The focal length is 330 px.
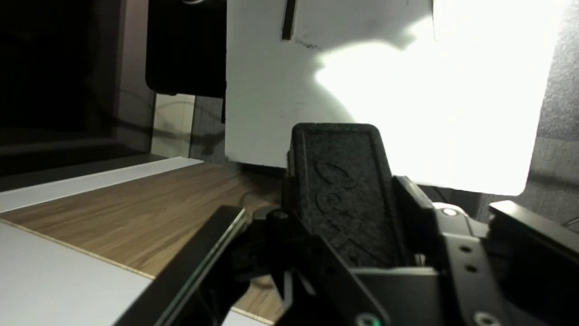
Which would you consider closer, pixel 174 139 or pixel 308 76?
pixel 308 76

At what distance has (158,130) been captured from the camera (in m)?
1.576

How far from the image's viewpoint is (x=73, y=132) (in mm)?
1248

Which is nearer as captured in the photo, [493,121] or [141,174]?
[493,121]

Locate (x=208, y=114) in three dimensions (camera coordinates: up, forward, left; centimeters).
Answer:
(21.6, 148.4, 36.0)

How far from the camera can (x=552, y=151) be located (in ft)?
3.680

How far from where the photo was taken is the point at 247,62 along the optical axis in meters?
0.363

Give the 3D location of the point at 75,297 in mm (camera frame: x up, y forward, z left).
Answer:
(-205, 508, 326)

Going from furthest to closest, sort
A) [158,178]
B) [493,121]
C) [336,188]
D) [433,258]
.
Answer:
[158,178], [493,121], [336,188], [433,258]

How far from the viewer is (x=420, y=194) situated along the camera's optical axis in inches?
5.62

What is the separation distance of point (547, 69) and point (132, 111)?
5.042 ft

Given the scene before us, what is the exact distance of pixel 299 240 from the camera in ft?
0.329

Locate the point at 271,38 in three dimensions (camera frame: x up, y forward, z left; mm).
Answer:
(132, 349, 18)

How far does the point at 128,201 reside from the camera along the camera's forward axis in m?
0.908

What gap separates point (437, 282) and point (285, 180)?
8.1 cm

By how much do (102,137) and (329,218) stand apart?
1.465 metres

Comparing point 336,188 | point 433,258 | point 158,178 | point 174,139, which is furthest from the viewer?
point 174,139

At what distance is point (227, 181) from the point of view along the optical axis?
1.247 metres

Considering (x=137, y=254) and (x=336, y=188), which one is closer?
(x=336, y=188)

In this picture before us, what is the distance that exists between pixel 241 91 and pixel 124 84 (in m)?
1.286

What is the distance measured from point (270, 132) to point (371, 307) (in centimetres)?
29.8

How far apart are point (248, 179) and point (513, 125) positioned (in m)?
1.084

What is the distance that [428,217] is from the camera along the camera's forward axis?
0.129 meters
